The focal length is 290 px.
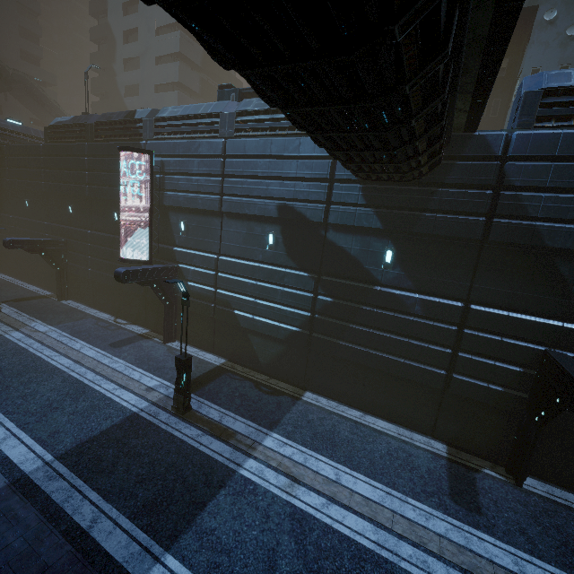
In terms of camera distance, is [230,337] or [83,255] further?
[83,255]

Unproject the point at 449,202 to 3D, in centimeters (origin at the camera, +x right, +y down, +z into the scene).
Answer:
(599, -312, 1055)

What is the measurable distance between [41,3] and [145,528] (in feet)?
315

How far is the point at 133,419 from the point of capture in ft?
36.7

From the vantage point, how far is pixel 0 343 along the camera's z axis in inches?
611

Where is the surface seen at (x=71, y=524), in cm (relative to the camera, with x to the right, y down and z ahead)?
(-550, 605, 732)

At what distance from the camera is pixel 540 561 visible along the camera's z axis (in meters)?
7.76

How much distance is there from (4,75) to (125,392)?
144ft

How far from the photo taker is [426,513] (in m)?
8.75

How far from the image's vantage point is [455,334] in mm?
11070

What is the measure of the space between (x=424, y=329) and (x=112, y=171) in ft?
69.0

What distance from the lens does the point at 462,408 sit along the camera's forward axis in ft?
37.7

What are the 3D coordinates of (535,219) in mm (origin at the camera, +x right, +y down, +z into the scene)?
(8306, -2260, 9578)

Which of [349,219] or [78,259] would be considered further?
[78,259]

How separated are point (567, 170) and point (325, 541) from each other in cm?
1308

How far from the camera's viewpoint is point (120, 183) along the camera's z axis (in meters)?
18.7

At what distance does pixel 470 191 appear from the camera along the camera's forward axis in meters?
10.2

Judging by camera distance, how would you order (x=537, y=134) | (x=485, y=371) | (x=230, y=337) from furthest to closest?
1. (x=230, y=337)
2. (x=485, y=371)
3. (x=537, y=134)

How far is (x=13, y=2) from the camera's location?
136 ft

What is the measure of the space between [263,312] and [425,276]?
782cm

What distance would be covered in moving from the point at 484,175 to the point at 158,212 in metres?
16.4

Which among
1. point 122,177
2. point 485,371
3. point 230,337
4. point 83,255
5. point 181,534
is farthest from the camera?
point 83,255

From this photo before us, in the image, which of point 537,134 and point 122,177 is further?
point 122,177
